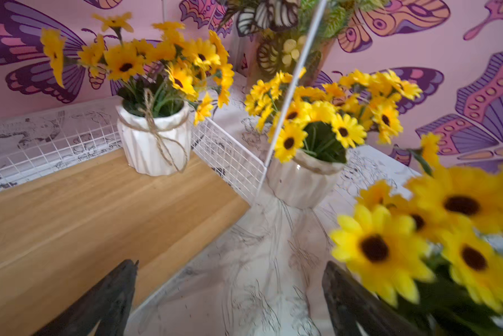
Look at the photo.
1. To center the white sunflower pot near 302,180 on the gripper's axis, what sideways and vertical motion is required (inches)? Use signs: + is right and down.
(3.7, 1.5)
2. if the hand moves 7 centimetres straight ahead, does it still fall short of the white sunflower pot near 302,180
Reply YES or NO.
YES
